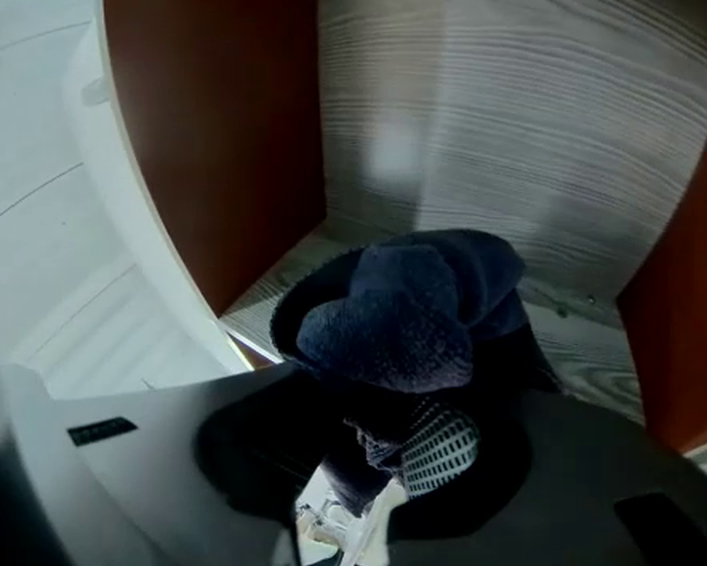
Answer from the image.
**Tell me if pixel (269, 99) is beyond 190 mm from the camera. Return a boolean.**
False

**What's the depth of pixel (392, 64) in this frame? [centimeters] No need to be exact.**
11 cm.

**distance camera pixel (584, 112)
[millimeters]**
78 mm.

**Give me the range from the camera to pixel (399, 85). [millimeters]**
115 mm.

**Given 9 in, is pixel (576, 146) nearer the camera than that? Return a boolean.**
True

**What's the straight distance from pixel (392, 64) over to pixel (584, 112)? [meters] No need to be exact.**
0.12 m.

